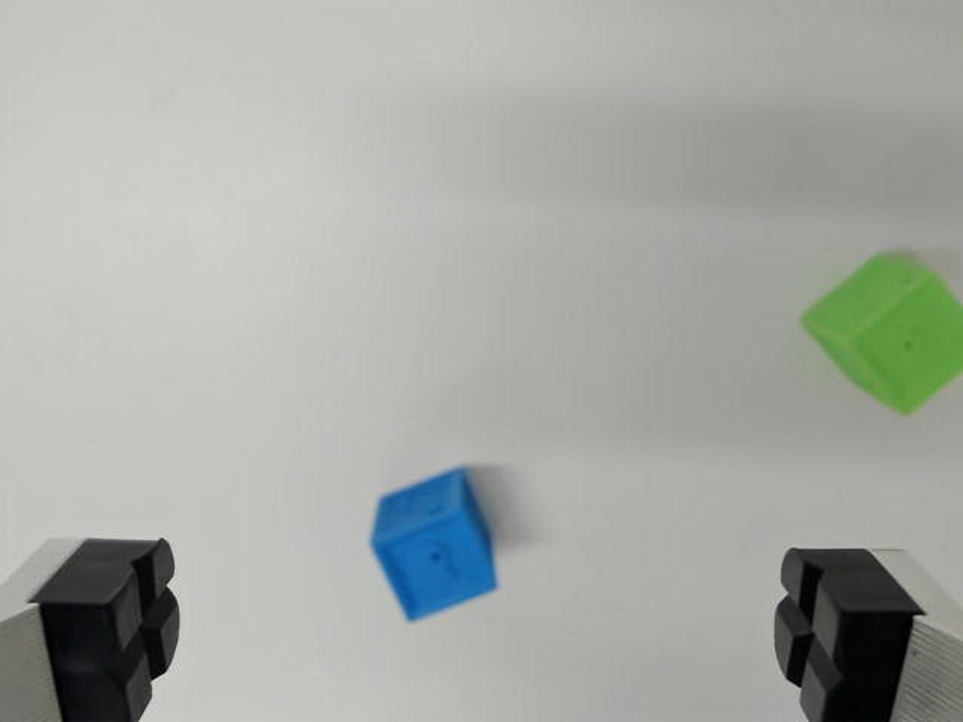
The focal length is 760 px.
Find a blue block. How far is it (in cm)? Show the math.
Position in the image: (429, 540)
Edge pixels: (410, 486), (455, 604)
Size in the image = sqrt((455 - 410)^2 + (604 - 486)^2) = 126 px
Actual size: about 7.1 cm
Depth = focal length * actual size / size in the image = 760 * 7.1 / 126 = 42.8 cm
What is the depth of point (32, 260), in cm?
40.9
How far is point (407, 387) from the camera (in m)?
0.434
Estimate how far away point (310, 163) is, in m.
0.399
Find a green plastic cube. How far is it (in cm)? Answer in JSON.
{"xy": [891, 324], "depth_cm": 37.6}
